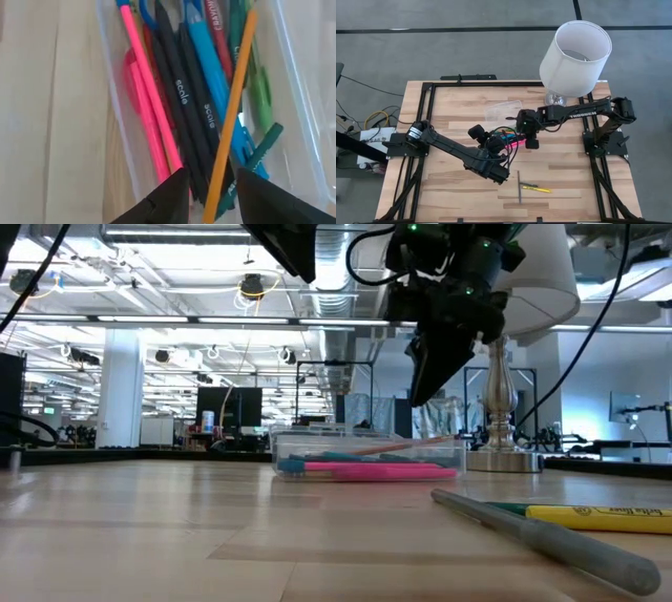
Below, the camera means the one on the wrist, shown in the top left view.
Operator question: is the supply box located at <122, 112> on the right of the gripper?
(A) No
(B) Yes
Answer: (A)
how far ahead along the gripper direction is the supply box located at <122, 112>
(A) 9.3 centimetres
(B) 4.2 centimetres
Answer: (A)
